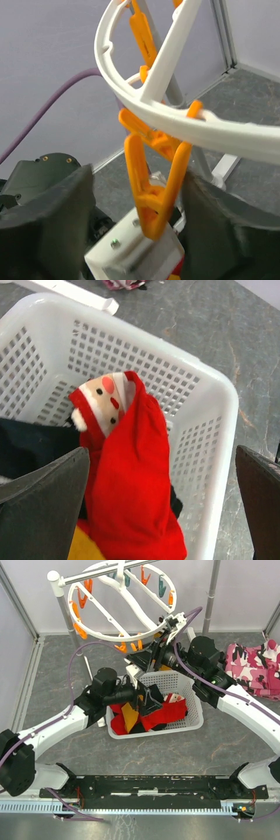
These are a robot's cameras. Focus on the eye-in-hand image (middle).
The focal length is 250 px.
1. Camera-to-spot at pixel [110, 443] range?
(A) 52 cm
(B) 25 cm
B
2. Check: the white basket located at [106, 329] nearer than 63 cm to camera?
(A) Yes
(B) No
A
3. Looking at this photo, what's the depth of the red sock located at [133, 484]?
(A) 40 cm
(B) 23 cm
B
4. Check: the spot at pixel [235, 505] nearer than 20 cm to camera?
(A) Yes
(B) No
B
